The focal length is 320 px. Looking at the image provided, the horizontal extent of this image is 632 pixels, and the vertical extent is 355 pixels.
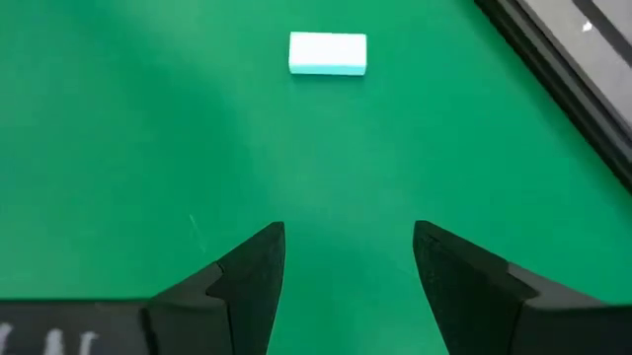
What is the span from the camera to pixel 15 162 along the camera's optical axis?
0.245 m

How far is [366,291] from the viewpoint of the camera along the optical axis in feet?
0.760

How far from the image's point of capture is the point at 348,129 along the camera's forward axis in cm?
25.5

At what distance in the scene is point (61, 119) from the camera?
251 mm

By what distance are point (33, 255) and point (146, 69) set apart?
0.165 meters

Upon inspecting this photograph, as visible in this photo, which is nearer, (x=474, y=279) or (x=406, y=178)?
(x=474, y=279)

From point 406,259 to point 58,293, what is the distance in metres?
0.255

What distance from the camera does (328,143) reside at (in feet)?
0.827

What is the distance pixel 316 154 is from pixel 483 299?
0.627ft

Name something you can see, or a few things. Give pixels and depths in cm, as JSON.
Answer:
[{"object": "bar", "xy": [328, 52], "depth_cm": 24.6}]

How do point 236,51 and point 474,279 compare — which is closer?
point 474,279

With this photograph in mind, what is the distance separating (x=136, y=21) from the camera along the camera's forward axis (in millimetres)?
268

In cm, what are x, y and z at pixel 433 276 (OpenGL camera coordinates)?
(3.3, -2.8, -9.1)

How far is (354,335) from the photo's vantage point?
226 mm

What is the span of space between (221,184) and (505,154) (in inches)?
8.78

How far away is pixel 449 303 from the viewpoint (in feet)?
0.270

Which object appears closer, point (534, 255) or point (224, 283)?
point (224, 283)

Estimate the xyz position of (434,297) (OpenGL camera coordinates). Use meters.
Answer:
(0.033, -0.033, -0.090)
